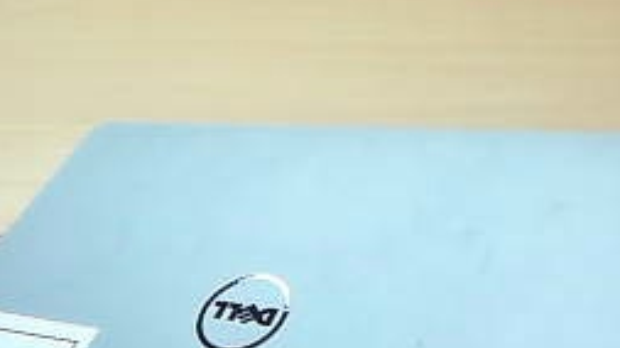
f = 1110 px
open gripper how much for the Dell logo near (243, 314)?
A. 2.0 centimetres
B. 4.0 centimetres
B.
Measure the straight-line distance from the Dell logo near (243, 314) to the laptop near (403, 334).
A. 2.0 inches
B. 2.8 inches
B.
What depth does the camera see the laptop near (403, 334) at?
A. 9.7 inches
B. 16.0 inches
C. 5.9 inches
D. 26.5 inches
B.
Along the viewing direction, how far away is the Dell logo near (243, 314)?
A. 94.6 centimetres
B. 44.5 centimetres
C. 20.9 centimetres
B.
